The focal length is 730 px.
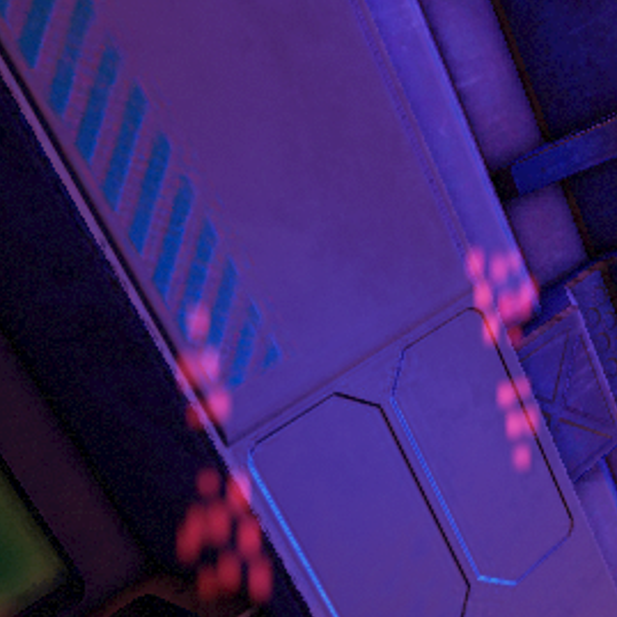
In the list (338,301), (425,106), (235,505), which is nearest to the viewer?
(235,505)

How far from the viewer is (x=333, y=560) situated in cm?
132

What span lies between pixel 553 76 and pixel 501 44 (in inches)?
6.9

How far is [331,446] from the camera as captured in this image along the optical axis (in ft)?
4.38

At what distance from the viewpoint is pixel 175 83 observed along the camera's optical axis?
128 centimetres

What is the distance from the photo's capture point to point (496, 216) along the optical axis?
1.88 metres

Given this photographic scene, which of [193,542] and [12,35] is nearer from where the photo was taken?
[12,35]

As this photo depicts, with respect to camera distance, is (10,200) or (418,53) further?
(418,53)

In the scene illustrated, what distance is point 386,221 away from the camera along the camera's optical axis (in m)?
1.42

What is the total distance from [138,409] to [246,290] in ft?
0.99

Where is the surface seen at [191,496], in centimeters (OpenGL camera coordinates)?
(-22, -36, -138)

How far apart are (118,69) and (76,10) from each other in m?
0.10

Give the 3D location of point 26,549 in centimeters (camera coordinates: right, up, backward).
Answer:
(-67, -59, -178)

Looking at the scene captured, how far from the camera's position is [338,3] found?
55.7 inches

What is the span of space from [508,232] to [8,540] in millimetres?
1445

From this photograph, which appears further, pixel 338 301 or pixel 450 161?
pixel 450 161

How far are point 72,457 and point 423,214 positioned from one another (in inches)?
36.8

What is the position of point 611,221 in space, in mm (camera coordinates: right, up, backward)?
(909, 251, -2152)

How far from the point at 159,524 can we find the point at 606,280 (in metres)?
1.44

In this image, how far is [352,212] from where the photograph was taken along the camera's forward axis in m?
1.39

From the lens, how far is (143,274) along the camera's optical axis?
123 cm

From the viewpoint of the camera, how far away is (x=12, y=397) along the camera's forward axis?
1633 millimetres

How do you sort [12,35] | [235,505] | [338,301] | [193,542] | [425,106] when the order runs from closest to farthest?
[12,35], [235,505], [338,301], [193,542], [425,106]
